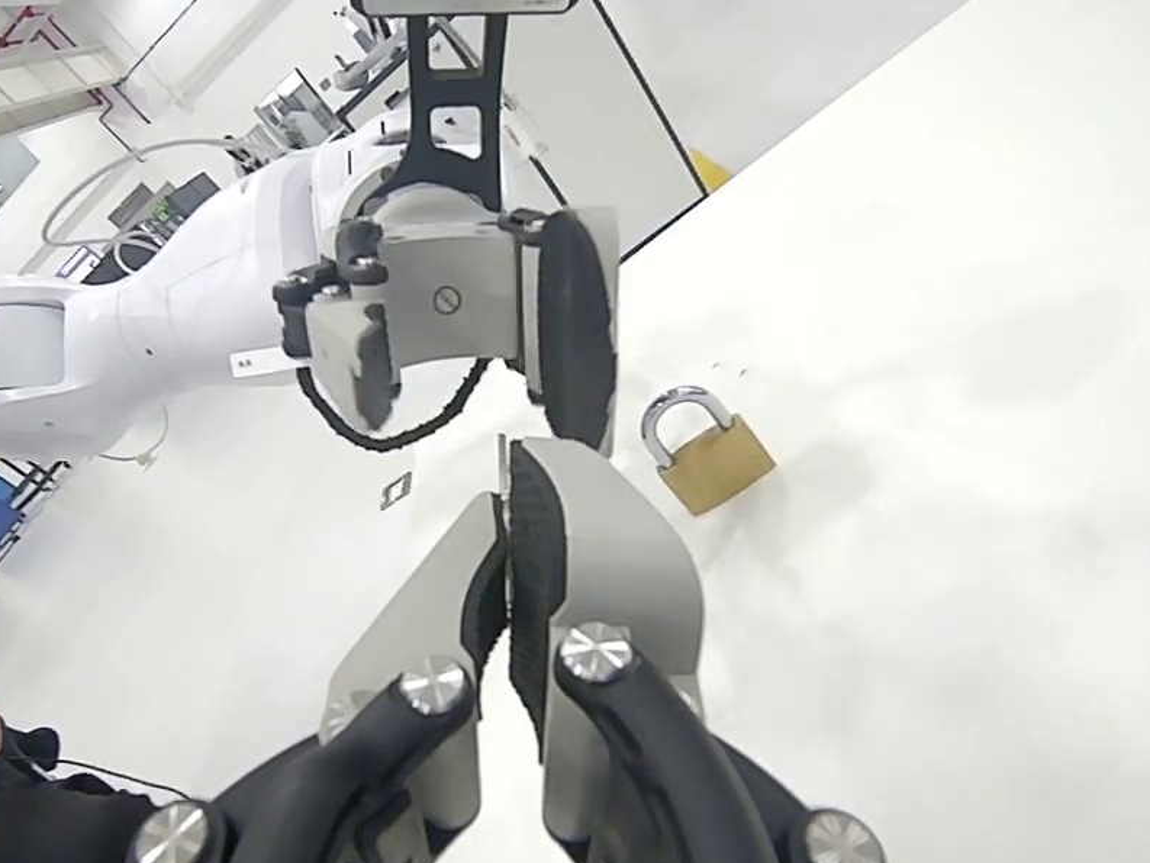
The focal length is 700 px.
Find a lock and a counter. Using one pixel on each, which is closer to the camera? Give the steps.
Lock: pixel (711, 457), depth ≈ 31.1 cm
Counter: pixel (1063, 334), depth ≈ 25.7 cm
Compare the depths: 25.7 < 31.1
Closer: counter
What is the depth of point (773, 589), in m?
0.272
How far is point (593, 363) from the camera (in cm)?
19.4
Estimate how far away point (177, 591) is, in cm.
308.2
